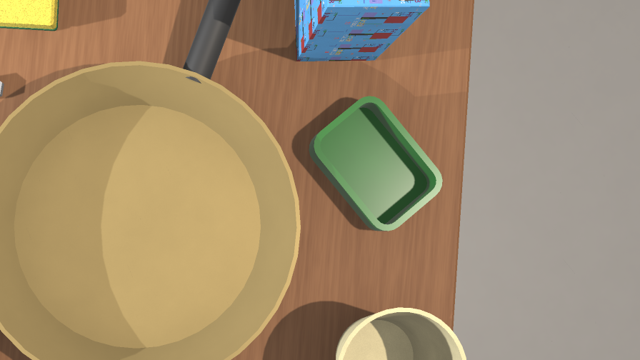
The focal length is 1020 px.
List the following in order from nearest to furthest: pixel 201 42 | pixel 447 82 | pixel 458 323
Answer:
pixel 201 42 < pixel 447 82 < pixel 458 323

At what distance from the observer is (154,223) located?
77.8 centimetres

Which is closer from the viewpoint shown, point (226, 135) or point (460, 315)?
point (226, 135)

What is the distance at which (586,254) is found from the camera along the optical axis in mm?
1776

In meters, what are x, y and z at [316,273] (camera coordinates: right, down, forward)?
(-0.003, 0.073, 0.795)

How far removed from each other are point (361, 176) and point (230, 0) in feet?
0.564

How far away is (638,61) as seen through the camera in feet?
5.928

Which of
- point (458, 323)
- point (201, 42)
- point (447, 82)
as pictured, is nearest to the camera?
point (201, 42)

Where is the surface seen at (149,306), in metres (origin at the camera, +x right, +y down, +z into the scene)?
(-0.130, 0.097, 0.774)

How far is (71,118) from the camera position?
2.522 feet

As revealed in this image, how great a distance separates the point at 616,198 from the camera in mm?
1788

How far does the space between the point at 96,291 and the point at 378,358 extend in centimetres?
22.3

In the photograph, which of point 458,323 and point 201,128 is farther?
point 458,323

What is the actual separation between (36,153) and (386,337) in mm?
304

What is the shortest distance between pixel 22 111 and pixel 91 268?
0.425ft

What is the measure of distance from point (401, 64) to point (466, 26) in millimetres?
62

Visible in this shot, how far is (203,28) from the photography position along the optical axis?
74.6 centimetres

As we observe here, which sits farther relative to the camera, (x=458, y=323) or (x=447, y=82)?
(x=458, y=323)

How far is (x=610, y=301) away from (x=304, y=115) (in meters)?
1.138

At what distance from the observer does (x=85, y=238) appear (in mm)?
771

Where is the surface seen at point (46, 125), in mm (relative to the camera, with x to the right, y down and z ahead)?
(-204, -41, 758)

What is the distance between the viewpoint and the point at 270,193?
2.537 ft

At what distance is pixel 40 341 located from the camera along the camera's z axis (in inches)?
29.03
